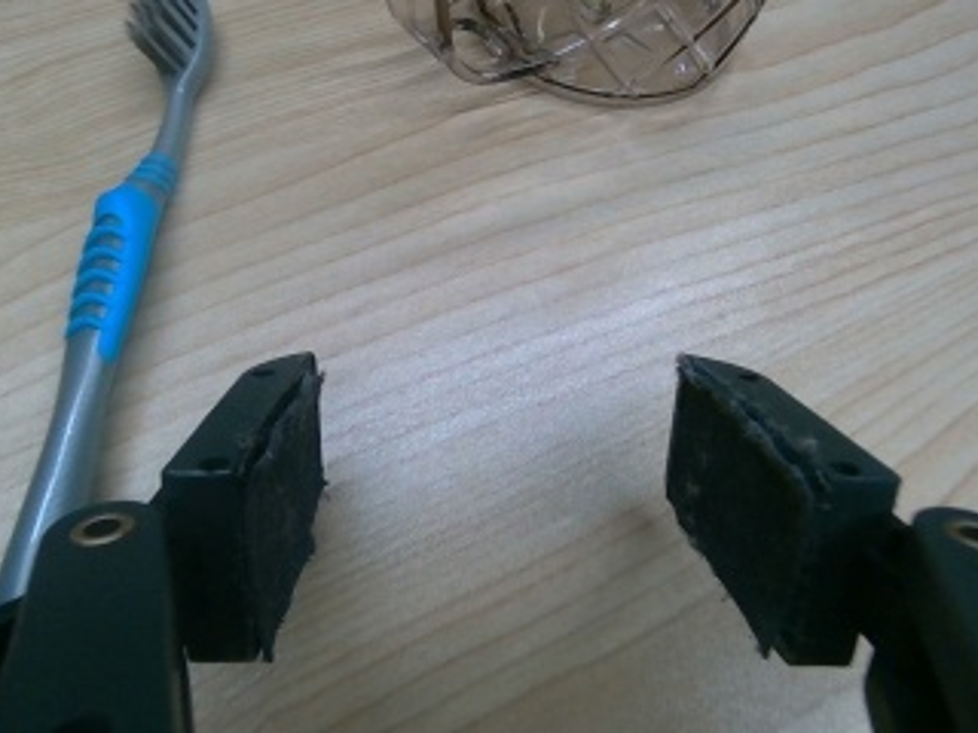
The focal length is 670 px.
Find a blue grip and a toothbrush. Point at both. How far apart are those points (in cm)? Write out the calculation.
Blue grip: pixel (117, 248), depth ≈ 11.9 cm
Toothbrush: pixel (102, 294), depth ≈ 11.4 cm
Offset across the image ≈ 0.9 cm
Depth offset = 11.9 - 11.4 = 0.5 cm
Distance = √(offset across the image² + depth offset²) = √(0.9² + 0.5²) = 1.0 cm
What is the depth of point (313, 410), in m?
0.090
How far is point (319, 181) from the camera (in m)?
0.145
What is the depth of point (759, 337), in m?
0.129
